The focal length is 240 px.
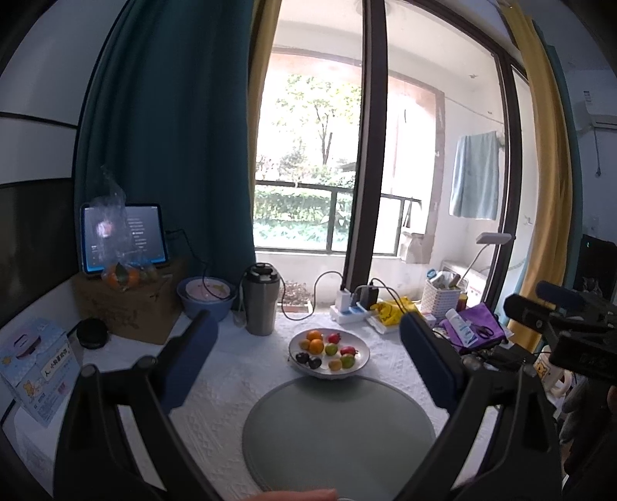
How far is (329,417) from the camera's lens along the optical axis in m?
0.320

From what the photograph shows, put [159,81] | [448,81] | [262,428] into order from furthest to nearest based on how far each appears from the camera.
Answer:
[448,81] → [159,81] → [262,428]

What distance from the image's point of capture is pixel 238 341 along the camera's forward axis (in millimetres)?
508

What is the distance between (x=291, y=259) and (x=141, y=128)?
173.5 cm

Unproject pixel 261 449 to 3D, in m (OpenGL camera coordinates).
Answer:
(-0.066, -0.291, -0.247)

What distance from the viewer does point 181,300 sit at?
1.689ft

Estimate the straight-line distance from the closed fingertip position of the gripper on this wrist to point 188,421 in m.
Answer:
0.332

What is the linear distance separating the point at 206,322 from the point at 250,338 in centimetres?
47.2

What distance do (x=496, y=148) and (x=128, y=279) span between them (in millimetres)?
2115

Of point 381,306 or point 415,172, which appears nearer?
point 381,306

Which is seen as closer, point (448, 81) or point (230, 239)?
point (230, 239)

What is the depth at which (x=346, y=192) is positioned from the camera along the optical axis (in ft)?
6.972

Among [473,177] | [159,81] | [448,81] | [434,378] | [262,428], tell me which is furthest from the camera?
[448,81]

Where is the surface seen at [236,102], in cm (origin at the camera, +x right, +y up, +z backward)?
(-15.0, 31.7, -42.4)

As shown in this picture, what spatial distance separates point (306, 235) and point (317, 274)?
383 millimetres

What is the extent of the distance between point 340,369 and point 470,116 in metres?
2.386

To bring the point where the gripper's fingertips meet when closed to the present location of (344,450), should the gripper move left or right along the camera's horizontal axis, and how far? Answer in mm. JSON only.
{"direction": "right", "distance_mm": 57}

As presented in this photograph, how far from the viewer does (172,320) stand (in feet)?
1.632

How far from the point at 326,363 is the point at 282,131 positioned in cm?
182.2

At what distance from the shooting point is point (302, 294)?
195.4 centimetres

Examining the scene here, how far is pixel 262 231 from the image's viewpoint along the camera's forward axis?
83.87 inches

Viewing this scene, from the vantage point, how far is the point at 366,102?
2.069ft

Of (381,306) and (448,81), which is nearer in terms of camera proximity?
(381,306)

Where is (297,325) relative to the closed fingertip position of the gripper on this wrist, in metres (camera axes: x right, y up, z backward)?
(-0.023, -0.170, -0.485)

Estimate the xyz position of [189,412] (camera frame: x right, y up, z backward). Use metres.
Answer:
(-0.193, -0.269, -0.285)

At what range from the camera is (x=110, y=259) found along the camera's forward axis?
377mm

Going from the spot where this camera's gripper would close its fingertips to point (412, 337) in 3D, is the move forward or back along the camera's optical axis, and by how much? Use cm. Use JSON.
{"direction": "back", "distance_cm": 3.3}
